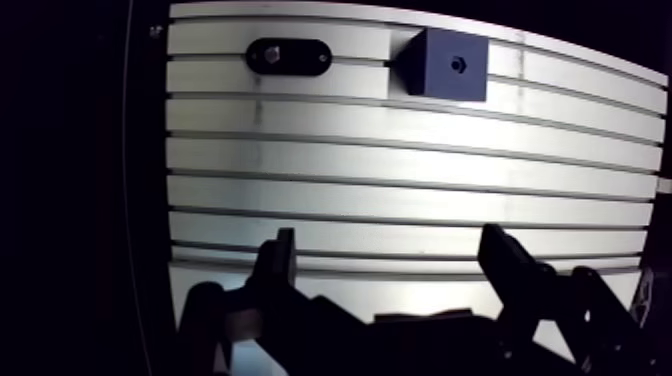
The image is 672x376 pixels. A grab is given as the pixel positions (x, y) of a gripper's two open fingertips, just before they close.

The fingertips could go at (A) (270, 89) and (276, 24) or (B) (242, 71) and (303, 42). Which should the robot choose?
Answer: A

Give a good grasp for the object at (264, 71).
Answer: [[289, 84], [291, 29]]

